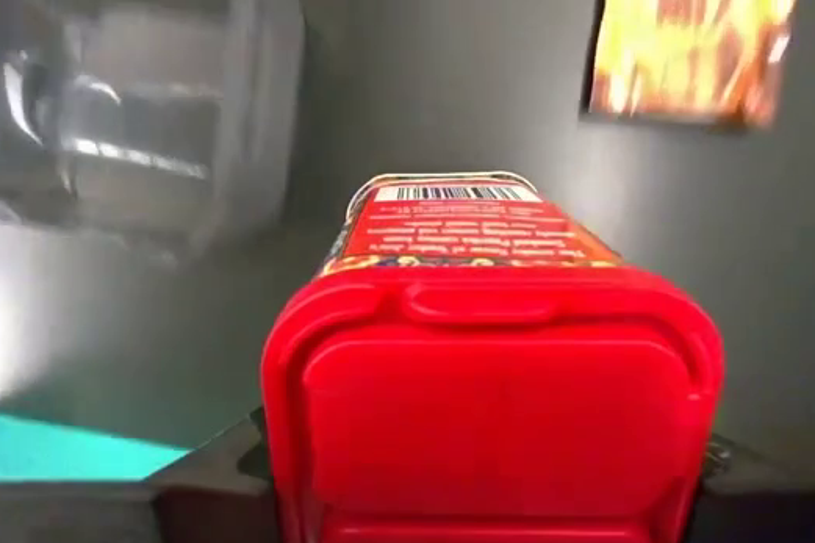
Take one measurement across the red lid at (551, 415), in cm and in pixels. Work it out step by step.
Real size ≈ 4.8 cm
Edges: (268, 415), (710, 415)
Apparent size = 710 − 268 = 442 px
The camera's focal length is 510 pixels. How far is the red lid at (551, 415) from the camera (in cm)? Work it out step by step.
Depth = focal length × real size ÷ apparent size = 510 × 4.8 ÷ 442 = 5.5 cm
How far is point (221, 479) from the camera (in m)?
0.056
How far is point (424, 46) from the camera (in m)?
0.234
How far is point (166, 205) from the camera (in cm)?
25.6
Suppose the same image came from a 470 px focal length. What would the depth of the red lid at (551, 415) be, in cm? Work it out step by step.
Depth = focal length × real size ÷ apparent size = 470 × 4.8 ÷ 442 = 5.1 cm
